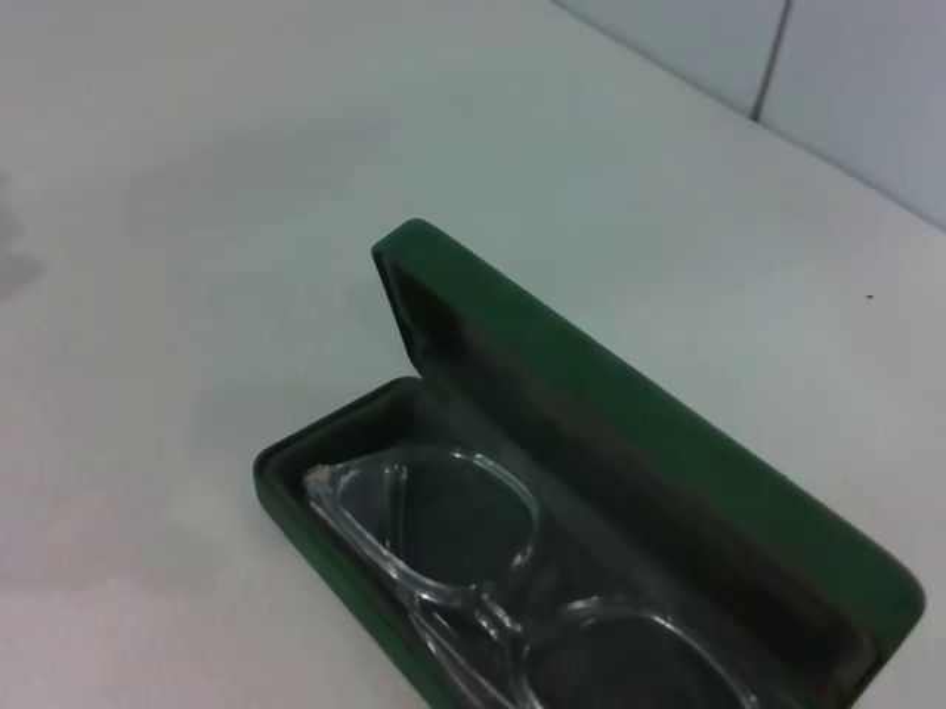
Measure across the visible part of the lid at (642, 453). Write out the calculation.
True size ≈ 15.7 cm
Edges: (388, 235), (884, 661)
Size in pixels = √((884 − 388)² + (661 − 235)²) = 654 px
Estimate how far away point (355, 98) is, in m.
0.466
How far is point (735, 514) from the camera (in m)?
0.191
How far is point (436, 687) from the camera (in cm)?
22.3
